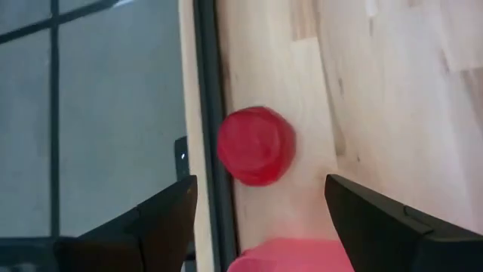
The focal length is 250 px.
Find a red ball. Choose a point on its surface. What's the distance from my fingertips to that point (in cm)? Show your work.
Where the fingertips would meet: pixel (265, 181), depth ≈ 11.0 cm
Red ball: pixel (255, 146), depth ≈ 17.7 cm
Ahead = object depth - fingertip depth = 17.7 - 11.0 = 6.7 cm
Right of the fingertips ≈ -0.1 cm
Down from the fingertips ≈ -1.3 cm
Total distance = √(ahead² + right² + down²) = √(6.7² + (-0.1)² + (-1.3)²) = 6.8 cm
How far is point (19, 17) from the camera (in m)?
1.681
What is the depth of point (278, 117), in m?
0.185
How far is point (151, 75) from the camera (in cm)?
129.4
